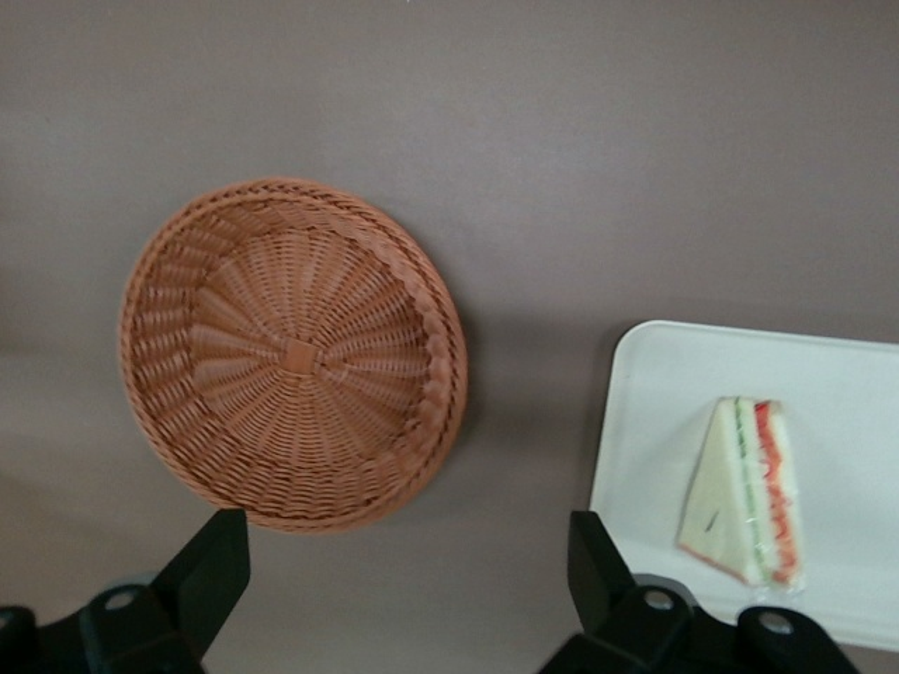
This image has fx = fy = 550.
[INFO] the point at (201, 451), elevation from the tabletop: 34 mm
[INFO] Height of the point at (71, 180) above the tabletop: 0 mm
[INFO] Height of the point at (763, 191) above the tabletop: 0 mm
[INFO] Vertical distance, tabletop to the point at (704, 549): 52 mm
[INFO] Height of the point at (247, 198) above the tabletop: 57 mm
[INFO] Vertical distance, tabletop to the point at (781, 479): 53 mm
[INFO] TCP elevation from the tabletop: 313 mm
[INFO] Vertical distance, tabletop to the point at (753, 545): 92 mm
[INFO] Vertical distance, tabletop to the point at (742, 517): 78 mm
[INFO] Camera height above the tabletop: 460 mm
